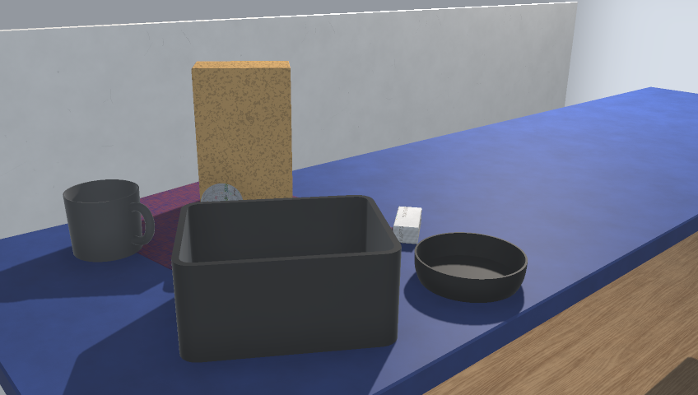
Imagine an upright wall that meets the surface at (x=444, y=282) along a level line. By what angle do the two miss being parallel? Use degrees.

4

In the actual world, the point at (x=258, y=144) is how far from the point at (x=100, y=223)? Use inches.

8.9

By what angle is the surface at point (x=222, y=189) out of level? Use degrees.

5

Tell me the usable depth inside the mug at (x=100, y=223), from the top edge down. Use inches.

2.7

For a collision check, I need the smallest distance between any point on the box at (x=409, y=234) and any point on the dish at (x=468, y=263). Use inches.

1.6

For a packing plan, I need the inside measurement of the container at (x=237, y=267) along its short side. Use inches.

5.4

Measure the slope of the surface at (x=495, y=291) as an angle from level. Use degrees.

80

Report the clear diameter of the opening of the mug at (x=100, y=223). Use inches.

3.1

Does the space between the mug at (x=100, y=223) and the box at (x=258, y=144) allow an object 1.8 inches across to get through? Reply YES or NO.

YES

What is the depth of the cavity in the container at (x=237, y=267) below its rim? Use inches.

3.3

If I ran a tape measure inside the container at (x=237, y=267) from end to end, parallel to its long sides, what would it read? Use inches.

7.1

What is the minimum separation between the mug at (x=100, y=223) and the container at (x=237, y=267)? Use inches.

3.3

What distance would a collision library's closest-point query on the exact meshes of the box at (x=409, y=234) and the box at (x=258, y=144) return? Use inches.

5.6

